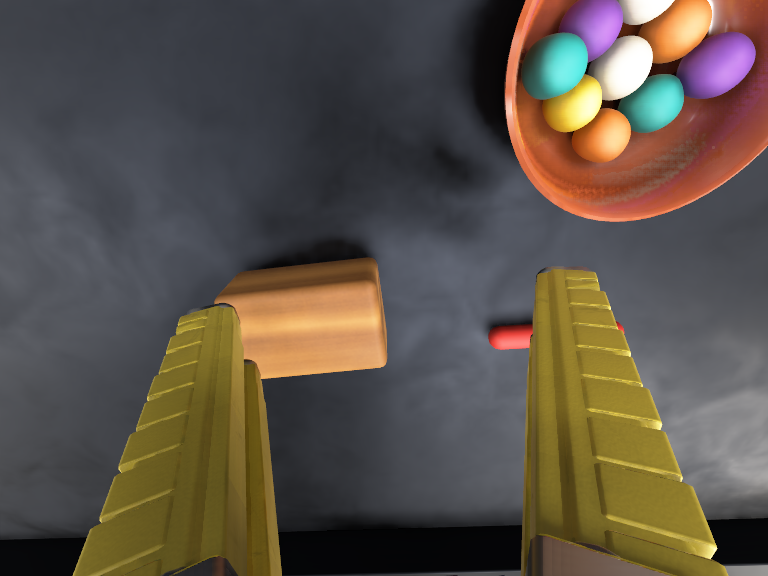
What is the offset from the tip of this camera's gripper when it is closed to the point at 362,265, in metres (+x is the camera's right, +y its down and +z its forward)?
(-0.014, -0.031, 0.048)

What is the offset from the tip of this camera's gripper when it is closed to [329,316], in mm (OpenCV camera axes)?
(-31, -2, 36)

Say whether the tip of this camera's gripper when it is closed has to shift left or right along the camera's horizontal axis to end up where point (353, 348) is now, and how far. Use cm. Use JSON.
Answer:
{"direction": "left", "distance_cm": 1.9}

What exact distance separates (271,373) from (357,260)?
8.6cm

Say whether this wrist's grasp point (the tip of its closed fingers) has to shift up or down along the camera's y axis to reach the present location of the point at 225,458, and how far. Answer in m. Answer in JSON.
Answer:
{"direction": "down", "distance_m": 0.019}

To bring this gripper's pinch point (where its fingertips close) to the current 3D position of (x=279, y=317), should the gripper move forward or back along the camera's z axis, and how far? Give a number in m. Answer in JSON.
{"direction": "forward", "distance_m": 0.037}

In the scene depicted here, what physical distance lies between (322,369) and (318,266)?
6.2 cm

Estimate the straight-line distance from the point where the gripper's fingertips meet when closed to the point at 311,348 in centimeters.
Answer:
6.6

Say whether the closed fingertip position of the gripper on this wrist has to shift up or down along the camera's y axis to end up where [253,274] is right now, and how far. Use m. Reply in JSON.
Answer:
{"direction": "up", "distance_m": 0.026}

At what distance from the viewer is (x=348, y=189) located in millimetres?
189

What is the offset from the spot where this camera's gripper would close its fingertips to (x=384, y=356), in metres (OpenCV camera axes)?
(-0.001, 0.023, 0.052)

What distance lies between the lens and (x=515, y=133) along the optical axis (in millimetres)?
134

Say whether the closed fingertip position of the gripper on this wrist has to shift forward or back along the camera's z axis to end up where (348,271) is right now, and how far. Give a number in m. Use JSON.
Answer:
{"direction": "forward", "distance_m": 0.043}

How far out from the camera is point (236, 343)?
0.386ft

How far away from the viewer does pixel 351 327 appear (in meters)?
0.186

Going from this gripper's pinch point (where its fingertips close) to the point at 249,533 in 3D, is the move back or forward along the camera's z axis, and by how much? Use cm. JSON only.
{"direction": "back", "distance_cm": 6.0}

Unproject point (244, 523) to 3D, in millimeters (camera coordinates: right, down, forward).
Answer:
(-29, 49, 69)

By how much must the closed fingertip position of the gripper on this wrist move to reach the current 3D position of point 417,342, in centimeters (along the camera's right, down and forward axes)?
(2.3, 2.2, 9.3)

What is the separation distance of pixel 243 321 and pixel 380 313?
76mm

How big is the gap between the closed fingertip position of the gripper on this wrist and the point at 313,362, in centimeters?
7.2
